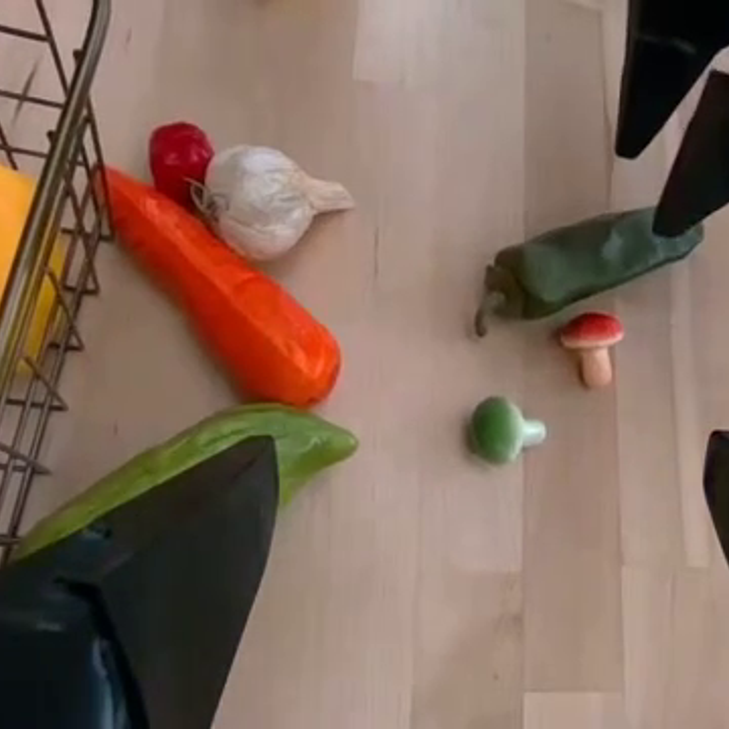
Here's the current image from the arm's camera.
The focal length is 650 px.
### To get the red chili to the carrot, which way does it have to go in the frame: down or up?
down

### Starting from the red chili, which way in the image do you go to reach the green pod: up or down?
down

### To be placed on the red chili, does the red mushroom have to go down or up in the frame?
up

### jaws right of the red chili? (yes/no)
Yes.

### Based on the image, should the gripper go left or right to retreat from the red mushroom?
left

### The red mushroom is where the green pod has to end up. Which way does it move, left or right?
right

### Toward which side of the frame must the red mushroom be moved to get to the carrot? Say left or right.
left

